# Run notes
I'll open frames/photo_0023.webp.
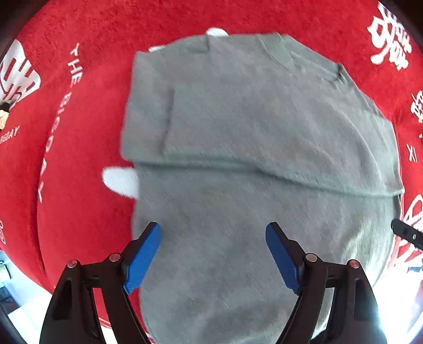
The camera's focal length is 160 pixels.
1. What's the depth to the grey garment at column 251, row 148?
14.9 cm
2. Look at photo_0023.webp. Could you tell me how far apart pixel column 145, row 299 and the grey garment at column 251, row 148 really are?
18.2 cm
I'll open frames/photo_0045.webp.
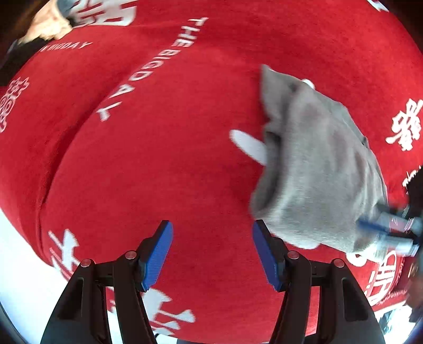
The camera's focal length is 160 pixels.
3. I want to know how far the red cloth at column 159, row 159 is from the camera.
16.5 cm
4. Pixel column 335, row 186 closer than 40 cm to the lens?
Yep
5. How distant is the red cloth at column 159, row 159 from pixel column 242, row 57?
25.5 cm
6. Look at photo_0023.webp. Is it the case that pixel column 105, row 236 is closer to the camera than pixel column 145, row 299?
Nope
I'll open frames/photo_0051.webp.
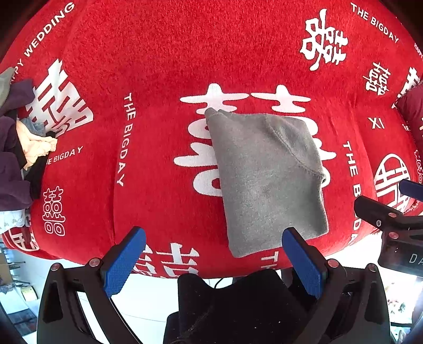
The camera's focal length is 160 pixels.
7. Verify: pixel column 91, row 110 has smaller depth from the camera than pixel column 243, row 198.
Nope
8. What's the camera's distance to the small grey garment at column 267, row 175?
28.3 cm
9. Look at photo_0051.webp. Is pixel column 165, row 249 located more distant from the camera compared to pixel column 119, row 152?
Nope
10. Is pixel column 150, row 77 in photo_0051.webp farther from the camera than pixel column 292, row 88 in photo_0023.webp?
Yep
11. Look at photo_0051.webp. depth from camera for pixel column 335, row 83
36.2 cm
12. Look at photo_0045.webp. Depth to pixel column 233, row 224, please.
16.0 cm
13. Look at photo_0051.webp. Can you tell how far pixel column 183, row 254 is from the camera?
33.0 cm
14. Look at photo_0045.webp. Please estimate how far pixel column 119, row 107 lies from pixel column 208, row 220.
18.2 cm
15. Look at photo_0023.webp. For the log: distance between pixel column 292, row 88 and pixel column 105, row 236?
28.2 cm
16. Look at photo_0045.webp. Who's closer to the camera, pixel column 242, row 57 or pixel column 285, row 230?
Pixel column 285, row 230
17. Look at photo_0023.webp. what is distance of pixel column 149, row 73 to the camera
15.6 cm
